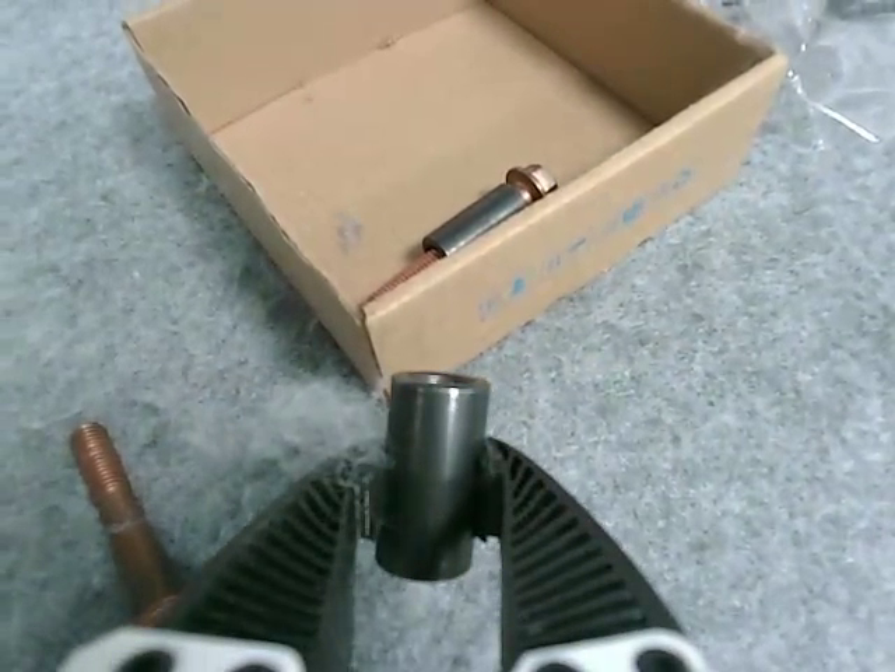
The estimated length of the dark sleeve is 39 mm.
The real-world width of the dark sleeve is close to 17 mm.
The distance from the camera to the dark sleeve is 119 mm.
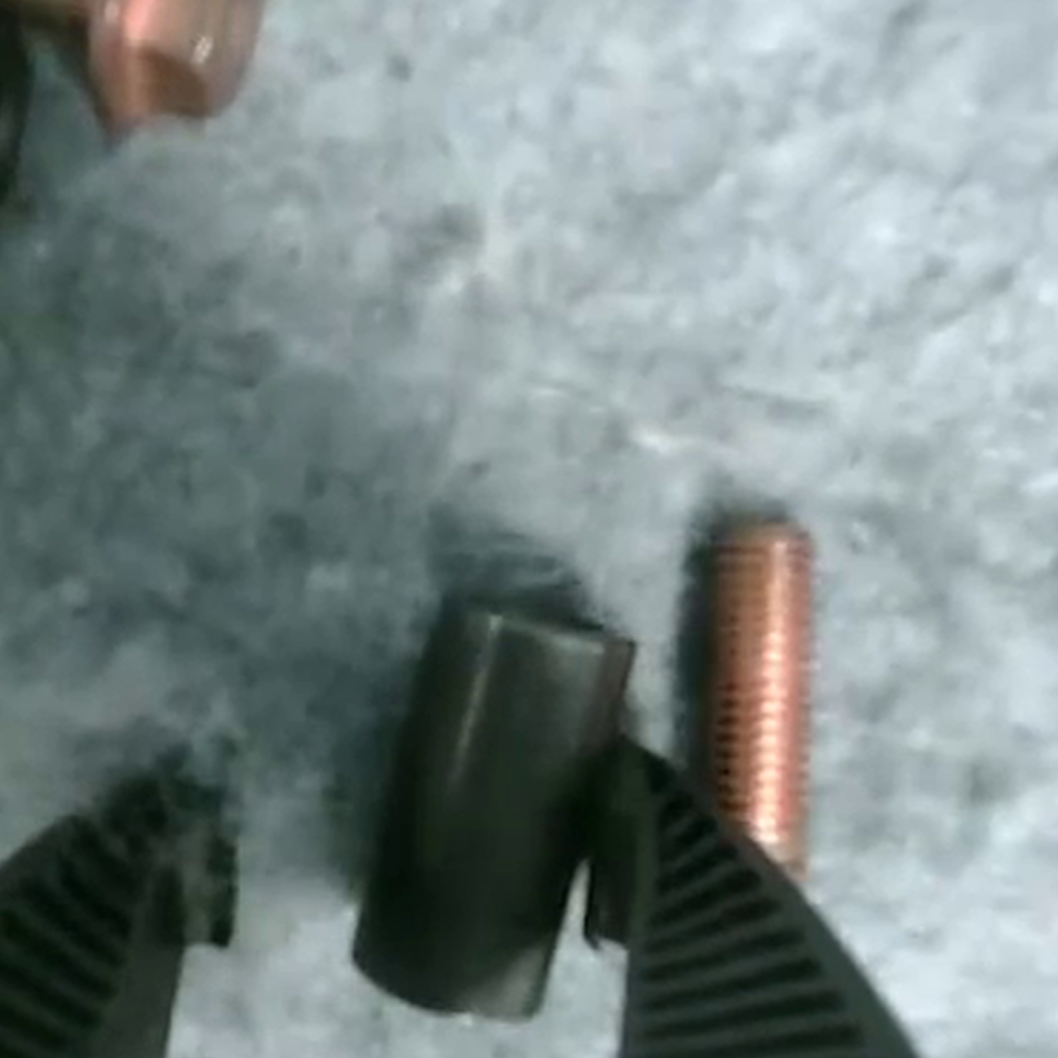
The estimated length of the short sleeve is 33 mm.
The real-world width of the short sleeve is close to 17 mm.
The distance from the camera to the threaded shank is 114 mm.
